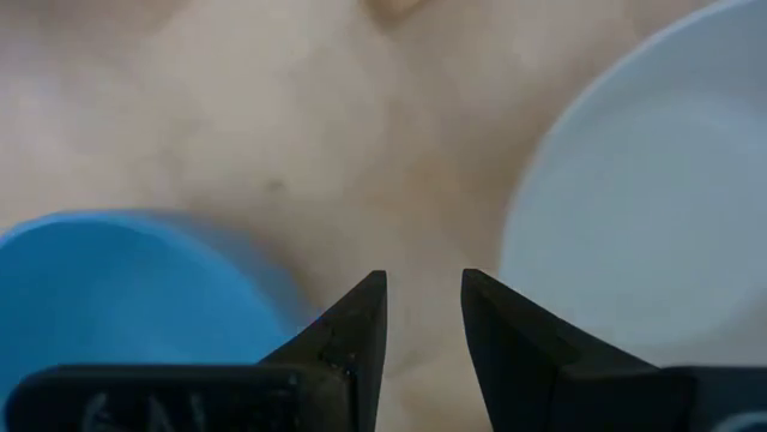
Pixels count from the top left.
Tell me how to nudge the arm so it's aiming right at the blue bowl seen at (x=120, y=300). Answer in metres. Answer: 0.151 m to the left and 0.057 m down should do it.
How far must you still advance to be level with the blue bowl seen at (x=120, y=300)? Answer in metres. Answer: Approximately 0.080 m.
